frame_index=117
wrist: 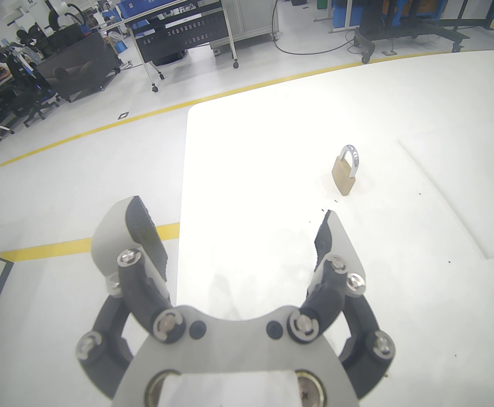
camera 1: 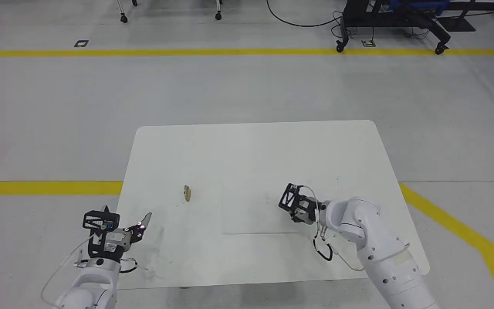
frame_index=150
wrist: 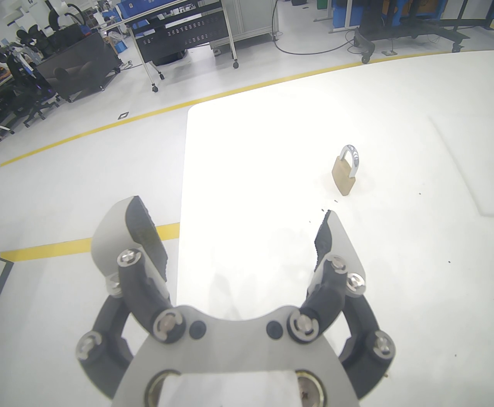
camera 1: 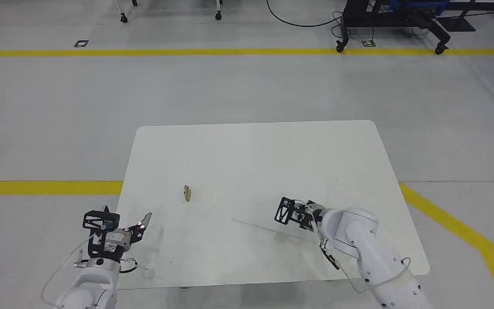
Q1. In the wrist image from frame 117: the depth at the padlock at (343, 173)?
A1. 23.4cm.

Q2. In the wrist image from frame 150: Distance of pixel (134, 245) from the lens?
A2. 8.0cm.

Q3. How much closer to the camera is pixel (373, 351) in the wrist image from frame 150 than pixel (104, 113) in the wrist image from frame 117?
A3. 223.6cm.

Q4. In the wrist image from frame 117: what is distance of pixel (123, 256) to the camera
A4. 7.5cm.

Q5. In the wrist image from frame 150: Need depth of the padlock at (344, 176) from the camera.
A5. 23.4cm.

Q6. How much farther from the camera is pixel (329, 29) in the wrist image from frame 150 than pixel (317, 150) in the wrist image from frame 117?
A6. 208.5cm.

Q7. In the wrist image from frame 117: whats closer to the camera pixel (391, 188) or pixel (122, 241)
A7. Pixel (122, 241).

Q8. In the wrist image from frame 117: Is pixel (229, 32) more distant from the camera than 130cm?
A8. Yes.

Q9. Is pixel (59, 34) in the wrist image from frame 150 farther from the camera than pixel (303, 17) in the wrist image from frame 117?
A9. No.

